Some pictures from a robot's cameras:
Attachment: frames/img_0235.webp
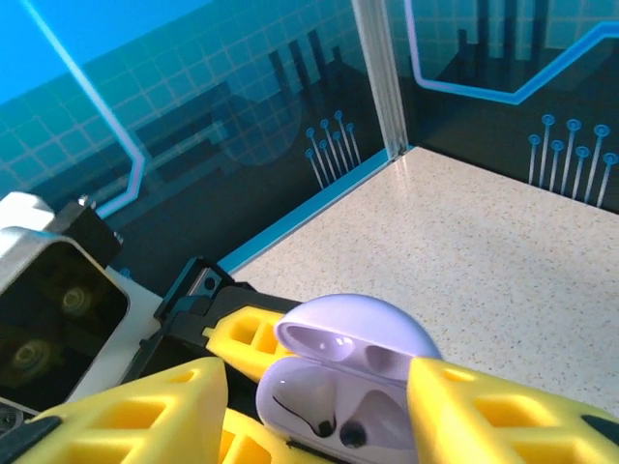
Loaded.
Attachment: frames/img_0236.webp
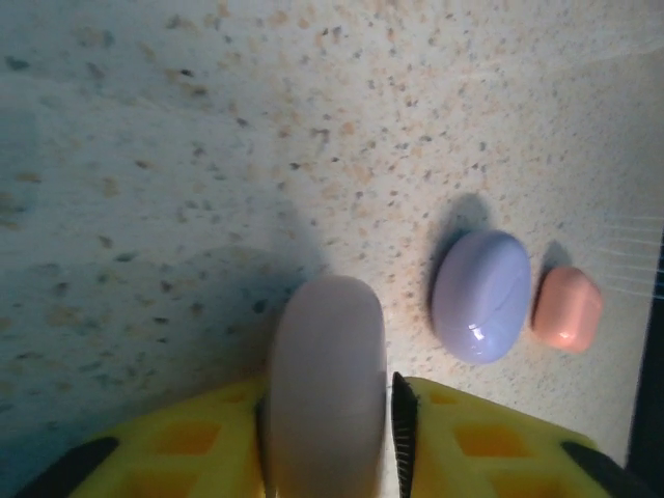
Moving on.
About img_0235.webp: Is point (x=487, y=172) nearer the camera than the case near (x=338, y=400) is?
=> No
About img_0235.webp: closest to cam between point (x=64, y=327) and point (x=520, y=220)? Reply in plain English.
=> Of point (x=64, y=327) and point (x=520, y=220), the one in front from the camera's view is point (x=64, y=327).
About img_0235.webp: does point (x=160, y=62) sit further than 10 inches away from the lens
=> Yes
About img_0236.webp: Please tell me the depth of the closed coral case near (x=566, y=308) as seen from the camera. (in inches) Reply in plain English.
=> The closed coral case near (x=566, y=308) is at a depth of 8 inches.
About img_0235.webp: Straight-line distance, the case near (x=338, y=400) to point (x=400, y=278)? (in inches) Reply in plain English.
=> Measured in 3D, the distance from the case near (x=338, y=400) to point (x=400, y=278) is 20 inches.
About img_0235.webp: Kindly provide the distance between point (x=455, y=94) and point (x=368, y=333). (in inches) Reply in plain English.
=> Measured in 3D, the distance from point (x=455, y=94) to point (x=368, y=333) is 28 inches.
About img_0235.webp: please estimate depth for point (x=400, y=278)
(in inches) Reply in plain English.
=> In camera coordinates, point (x=400, y=278) has a depth of 23 inches.
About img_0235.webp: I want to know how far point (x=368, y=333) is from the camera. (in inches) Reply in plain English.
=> Looking through the camera, point (x=368, y=333) is about 4 inches away.
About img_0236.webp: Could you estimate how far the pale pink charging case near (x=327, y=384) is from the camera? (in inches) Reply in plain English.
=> The z-distance from the camera to the pale pink charging case near (x=327, y=384) is 3 inches.
